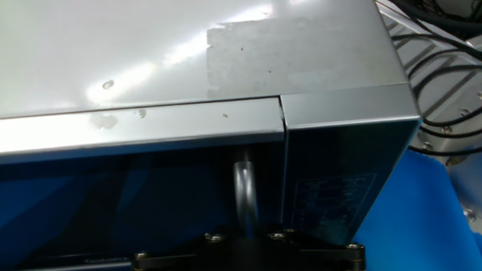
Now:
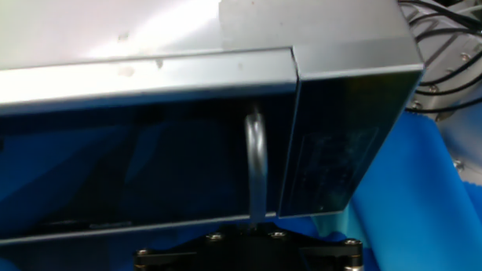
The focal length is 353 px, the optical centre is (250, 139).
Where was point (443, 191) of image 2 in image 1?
[452, 241]
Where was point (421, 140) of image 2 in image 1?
[430, 185]
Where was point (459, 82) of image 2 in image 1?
[473, 126]
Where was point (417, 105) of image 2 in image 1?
[427, 146]
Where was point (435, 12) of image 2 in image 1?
[453, 47]
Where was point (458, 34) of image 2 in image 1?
[477, 71]
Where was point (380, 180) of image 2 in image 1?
[384, 225]
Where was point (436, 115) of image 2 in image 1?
[447, 159]
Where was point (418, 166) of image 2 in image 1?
[425, 213]
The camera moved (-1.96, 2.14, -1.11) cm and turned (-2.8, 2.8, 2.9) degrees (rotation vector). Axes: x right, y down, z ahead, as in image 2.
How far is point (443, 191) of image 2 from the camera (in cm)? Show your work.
In image 1: (452, 241)
Lens distortion: small
Without the rotation = (452, 241) rotated by (2.8, -2.8, -2.9) degrees = (432, 211)
Disparity in y = 211 - 191 = 20 px
Pixels from centre = 211 - 139 = 72 px
Depth = (focal length × move down - pixels from centre × move ahead) / disparity = (353 × 2.14 - 72 × (-1.11)) / 20 = (755.42 - (-79.92)) / 20 = 835.34 / 20 = 41.8 cm
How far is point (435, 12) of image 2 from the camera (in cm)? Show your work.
In image 1: (453, 47)
Lens distortion: small
Without the rotation = (453, 47) rotated by (2.8, -2.8, -2.9) degrees = (428, 21)
Disparity in y = 21 - 12 = 9 px, too small to triangulate
Depth by eye ≈ 61.7 cm
